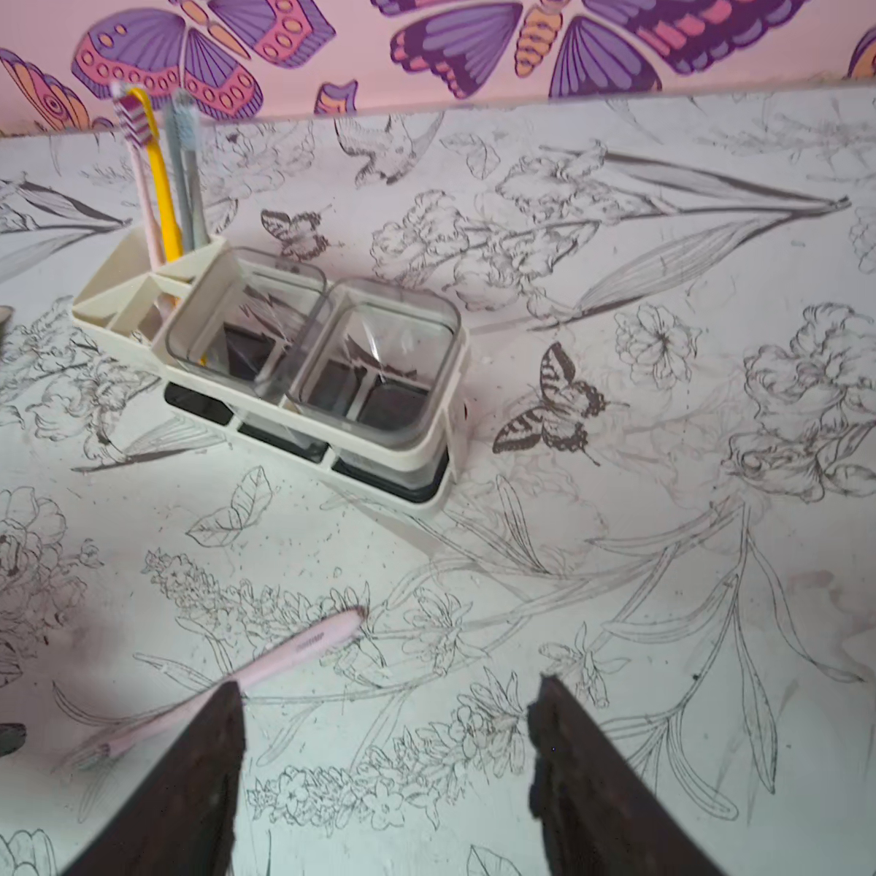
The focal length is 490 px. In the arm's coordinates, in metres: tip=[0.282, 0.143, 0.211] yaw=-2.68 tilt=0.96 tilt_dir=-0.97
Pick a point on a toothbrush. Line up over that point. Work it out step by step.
Toothbrush: at (333, 631)
Spot straight below the gripper: (461, 708)
Gap right in the picture ~ -0.073 m
Gap up in the picture ~ 0.038 m
Picture right, in the arm's axes = (cos(yaw), sin(yaw)) = (cos(-2.68), sin(-2.68)) = (-0.895, -0.445)
Picture up, in the arm's axes = (-sin(yaw), cos(yaw)) = (0.445, -0.895)
Move = gap right * picture right + gap up * picture up = -0.073 * (-0.895, -0.445) + 0.038 * (0.445, -0.895) = (0.082, -0.002) m
Goal = tip + move = (0.282, 0.143) + (0.082, -0.002) = (0.364, 0.141) m
Distance to move = sqrt(0.082**2 + (-0.002)**2) = 0.082 m
Already lined up (within 0.02 m)? 0.082 >= 0.02, so no
